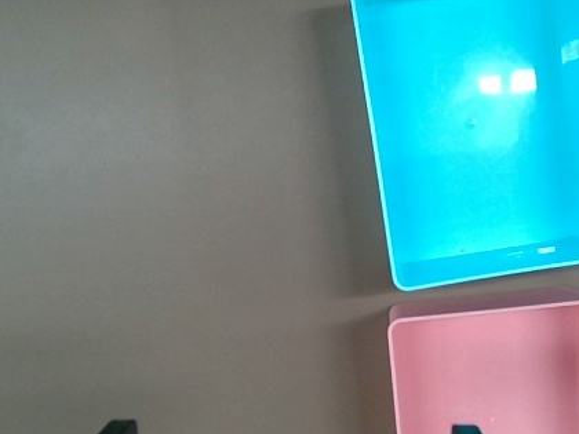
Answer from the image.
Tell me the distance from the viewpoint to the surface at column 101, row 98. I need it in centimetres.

64.4 centimetres

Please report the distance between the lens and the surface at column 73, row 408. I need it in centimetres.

67.3 centimetres

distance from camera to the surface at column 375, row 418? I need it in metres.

0.635 metres

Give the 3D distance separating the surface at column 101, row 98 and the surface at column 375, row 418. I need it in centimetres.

50.1 centimetres

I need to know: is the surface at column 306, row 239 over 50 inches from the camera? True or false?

false

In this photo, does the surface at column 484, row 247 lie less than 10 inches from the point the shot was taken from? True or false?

false

